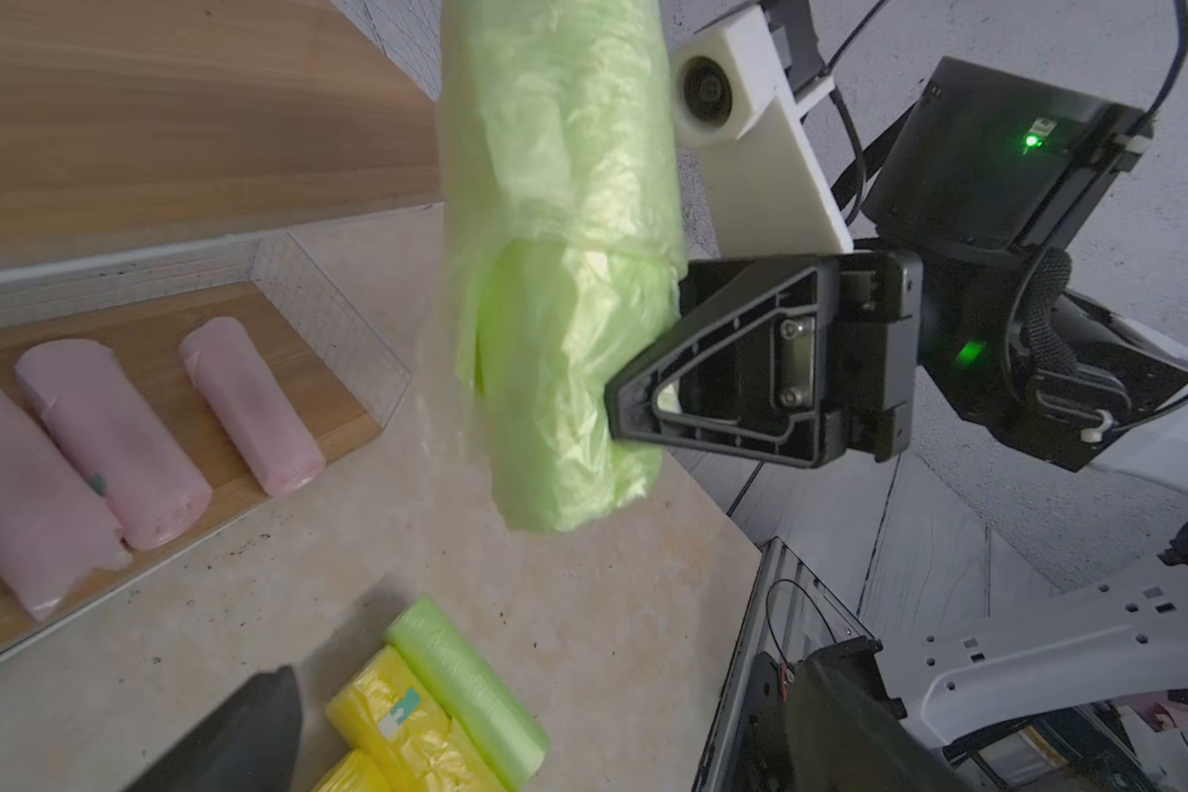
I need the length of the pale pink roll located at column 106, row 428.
roughly 134 millimetres
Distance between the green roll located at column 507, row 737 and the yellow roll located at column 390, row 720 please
roughly 79 millimetres
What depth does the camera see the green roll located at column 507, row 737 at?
roughly 342 millimetres
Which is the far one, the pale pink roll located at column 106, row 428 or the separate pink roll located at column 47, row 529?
the pale pink roll
